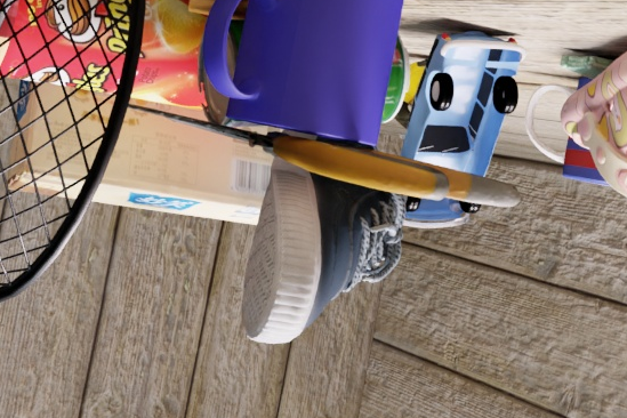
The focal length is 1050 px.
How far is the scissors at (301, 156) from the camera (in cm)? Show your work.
Edges: (128, 106), (519, 203)
Real size across the line of sight ≈ 20.6 cm
Apparent size = sqrt((519 - 128)^2 + (203 - 106)^2) = 403 px
Depth = focal length * real size / apparent size = 1050 * 20.6 / 403 = 53.7 cm
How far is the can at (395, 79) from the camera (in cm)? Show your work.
Edges: (202, 71), (409, 97)
Real size across the line of sight ≈ 13.2 cm
Apparent size = sqrt((409 - 202)^2 + (97 - 71)^2) = 209 px
Depth = focal length * real size / apparent size = 1050 * 13.2 / 209 = 66.3 cm
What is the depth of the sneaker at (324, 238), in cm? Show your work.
Edges: (306, 170), (262, 343)
Real size across the line of sight ≈ 10.6 cm
Apparent size = sqrt((306 - 262)^2 + (343 - 170)^2) = 179 px
Depth = focal length * real size / apparent size = 1050 * 10.6 / 179 = 62.2 cm
